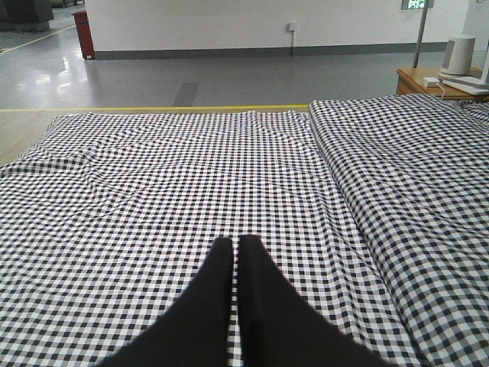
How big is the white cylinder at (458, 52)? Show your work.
Actual size: about 17.3 cm
Edge pixels: (454, 74), (462, 35)
Size in the image = sqrt((462 - 454)^2 + (74 - 35)^2) = 40 px
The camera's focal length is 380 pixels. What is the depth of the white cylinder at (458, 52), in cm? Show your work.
Depth = focal length * actual size / size in the image = 380 * 17.3 / 40 = 164.3 cm
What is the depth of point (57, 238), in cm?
83.6
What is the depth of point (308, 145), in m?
1.203
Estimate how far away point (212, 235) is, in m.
0.827
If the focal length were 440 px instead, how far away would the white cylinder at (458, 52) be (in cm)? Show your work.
Depth = focal length * actual size / size in the image = 440 * 17.3 / 40 = 190.3 cm
